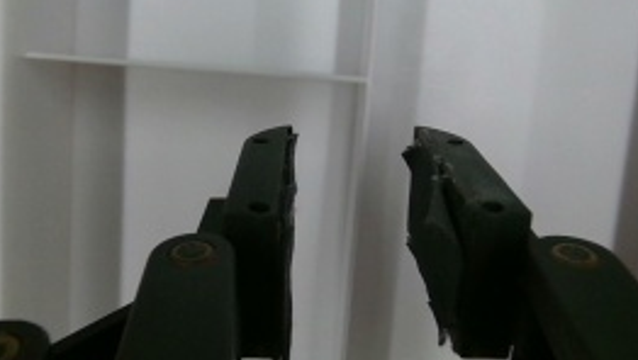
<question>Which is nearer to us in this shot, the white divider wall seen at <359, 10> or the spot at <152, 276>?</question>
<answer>The spot at <152, 276>.</answer>
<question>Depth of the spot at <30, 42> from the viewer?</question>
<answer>0.124 metres.</answer>
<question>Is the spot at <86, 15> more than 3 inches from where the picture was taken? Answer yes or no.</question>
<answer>Yes.</answer>
